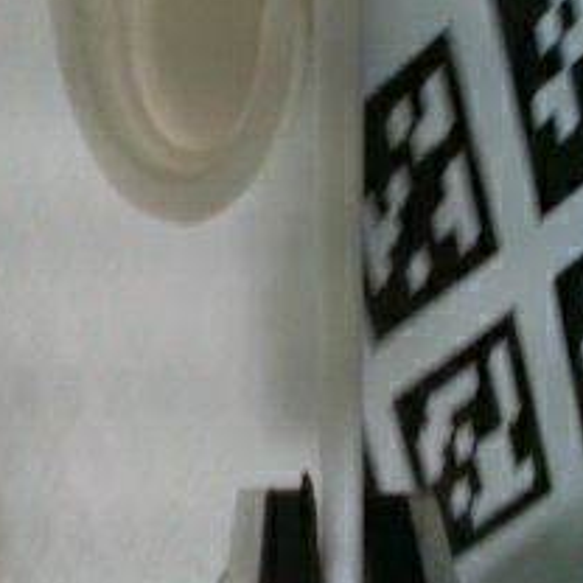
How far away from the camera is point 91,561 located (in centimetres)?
14.7

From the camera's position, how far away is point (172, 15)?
0.386 ft

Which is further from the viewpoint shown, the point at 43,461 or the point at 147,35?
the point at 43,461

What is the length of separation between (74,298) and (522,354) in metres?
0.147

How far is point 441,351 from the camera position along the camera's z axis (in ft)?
0.503

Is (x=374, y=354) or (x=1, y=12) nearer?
(x=1, y=12)

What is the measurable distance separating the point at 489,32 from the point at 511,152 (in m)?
0.023

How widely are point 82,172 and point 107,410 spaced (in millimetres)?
41

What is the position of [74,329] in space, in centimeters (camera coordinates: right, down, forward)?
(-6.5, 0.6, 13.5)

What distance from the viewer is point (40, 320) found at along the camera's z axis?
0.135 meters

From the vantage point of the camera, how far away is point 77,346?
0.136 metres

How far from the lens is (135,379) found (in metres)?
0.137

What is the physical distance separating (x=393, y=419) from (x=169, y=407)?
77 millimetres

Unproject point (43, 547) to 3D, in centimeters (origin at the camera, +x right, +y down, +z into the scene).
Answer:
(-8.0, 4.7, 14.6)

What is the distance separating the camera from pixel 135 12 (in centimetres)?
11.7

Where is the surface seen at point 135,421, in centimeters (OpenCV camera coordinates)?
(-4.8, 2.3, 13.9)

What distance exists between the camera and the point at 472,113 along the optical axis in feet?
0.459

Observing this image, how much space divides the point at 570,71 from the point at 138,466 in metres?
0.154

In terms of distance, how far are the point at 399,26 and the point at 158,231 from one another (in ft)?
0.263

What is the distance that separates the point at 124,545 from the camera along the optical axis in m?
0.146
